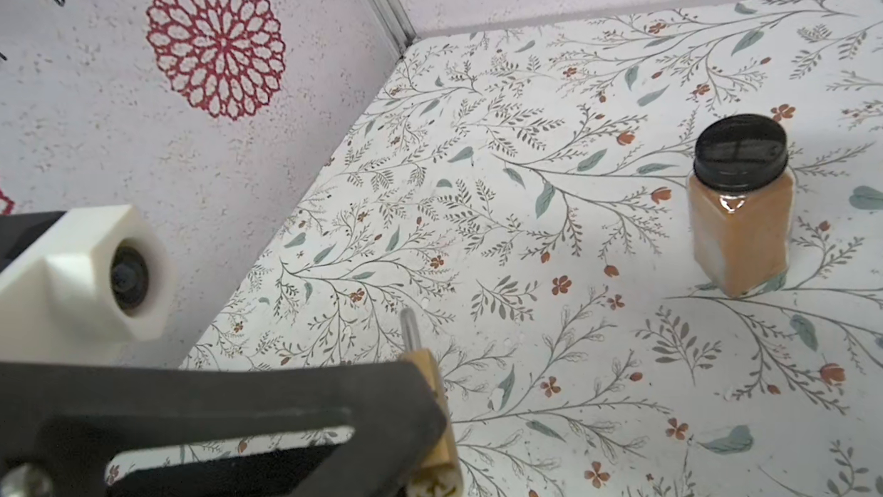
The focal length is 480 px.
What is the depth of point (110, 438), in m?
0.08
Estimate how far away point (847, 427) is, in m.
0.25
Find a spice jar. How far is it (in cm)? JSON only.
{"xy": [742, 182], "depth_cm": 24.6}
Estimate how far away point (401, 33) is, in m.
0.78
